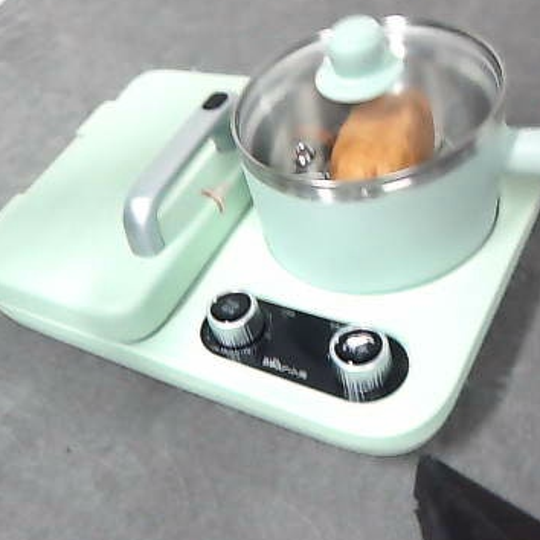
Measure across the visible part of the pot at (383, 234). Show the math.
Real size ~ 14.8 cm
Edges: (398, 16), (487, 235)
Apparent size = sqrt((487 - 398)**2 + (235 - 16)**2) = 236 px
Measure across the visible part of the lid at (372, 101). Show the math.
Real size ~ 15.5 cm
Edges: (250, 168), (482, 42)
Apparent size = sqrt((482 - 250)**2 + (168 - 42)**2) = 264 px
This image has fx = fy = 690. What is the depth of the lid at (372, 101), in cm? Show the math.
Depth = focal length * real size / apparent size = 690 * 15.5 / 264 = 40.5 cm
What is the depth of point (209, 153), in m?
0.49
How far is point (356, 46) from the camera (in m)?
0.37
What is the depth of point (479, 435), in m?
0.41
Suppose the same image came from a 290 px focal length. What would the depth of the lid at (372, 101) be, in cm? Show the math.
Depth = focal length * real size / apparent size = 290 * 15.5 / 264 = 17.0 cm
